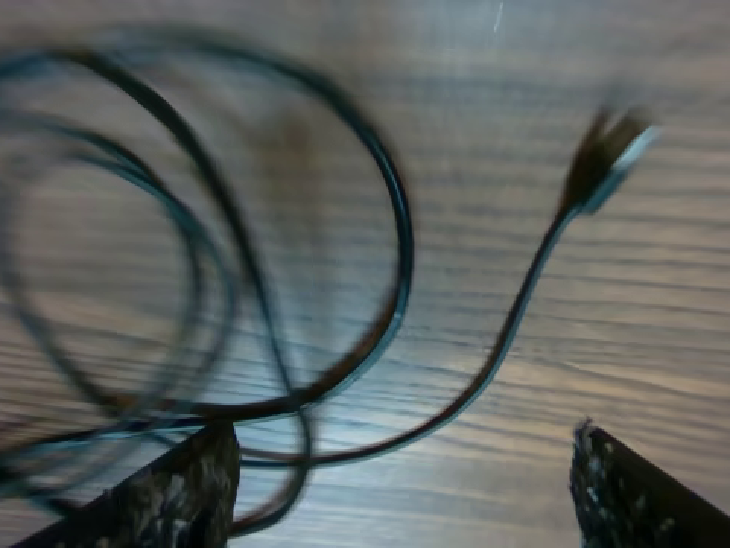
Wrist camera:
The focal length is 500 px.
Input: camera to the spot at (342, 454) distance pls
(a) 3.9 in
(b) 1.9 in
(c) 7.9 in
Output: c
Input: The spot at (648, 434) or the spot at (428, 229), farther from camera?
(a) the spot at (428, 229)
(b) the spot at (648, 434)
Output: b
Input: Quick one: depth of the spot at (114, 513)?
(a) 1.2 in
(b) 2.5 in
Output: b
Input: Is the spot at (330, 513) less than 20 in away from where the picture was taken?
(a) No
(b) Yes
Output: b
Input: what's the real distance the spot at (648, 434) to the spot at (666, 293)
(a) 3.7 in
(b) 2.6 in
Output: b
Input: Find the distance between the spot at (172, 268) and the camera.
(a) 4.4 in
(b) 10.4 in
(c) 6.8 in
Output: c
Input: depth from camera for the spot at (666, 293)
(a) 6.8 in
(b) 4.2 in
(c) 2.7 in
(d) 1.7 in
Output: a
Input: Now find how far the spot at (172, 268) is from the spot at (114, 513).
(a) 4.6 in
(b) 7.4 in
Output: a
